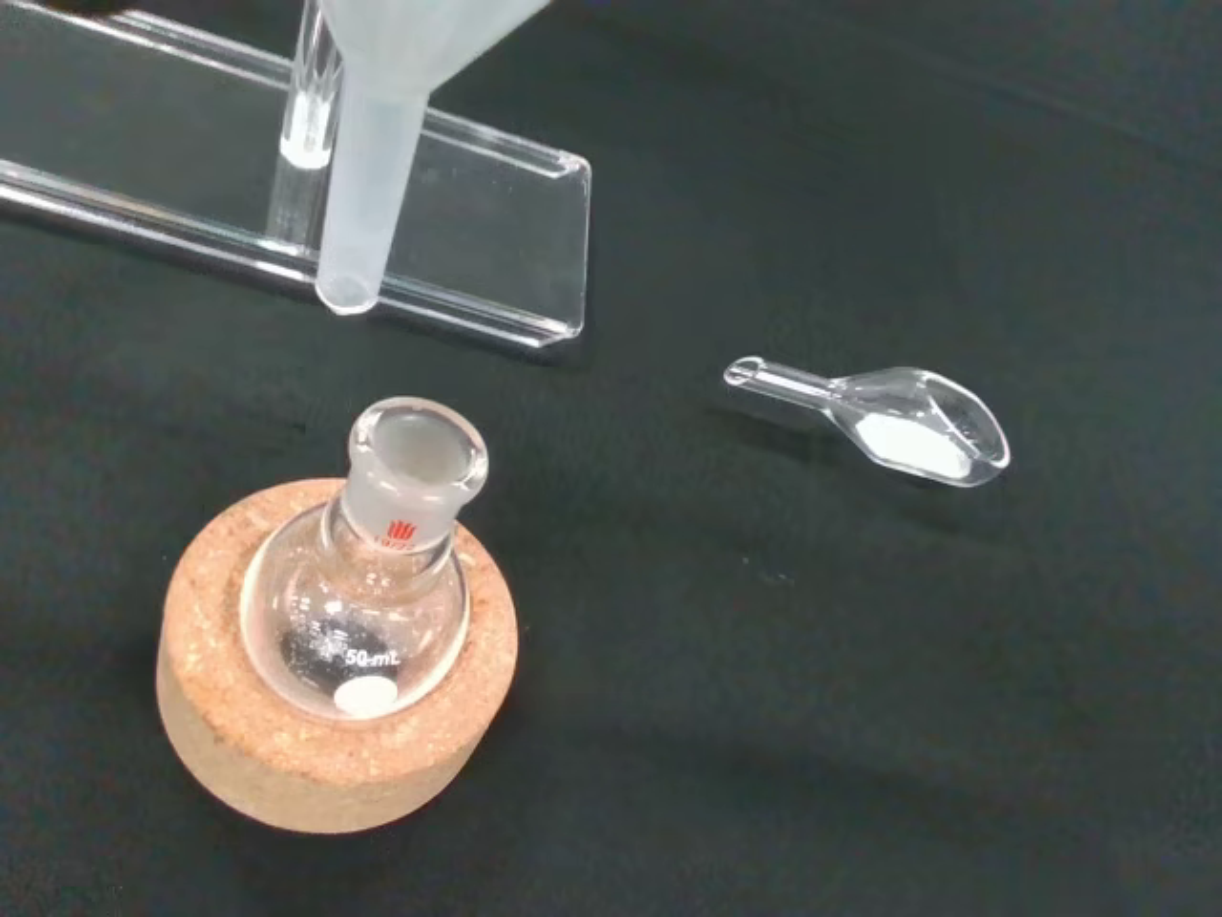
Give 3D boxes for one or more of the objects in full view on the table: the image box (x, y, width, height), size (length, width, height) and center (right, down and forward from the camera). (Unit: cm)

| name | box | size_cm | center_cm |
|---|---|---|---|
| glass weighing funnel | [241, 397, 248, 323] | [4.5, 3.8, 9.1] | [-5.4, 3.1, 24.7] |

